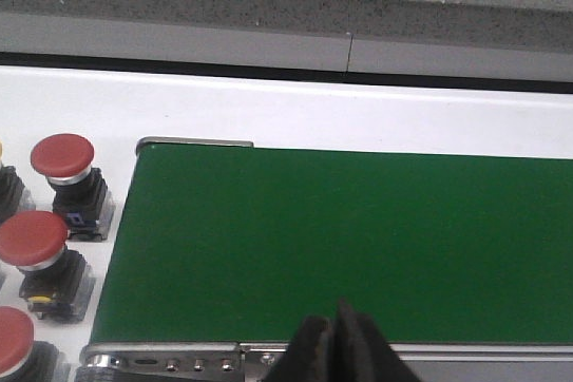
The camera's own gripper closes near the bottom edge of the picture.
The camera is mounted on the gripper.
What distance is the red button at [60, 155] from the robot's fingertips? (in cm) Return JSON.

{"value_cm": 29.9}

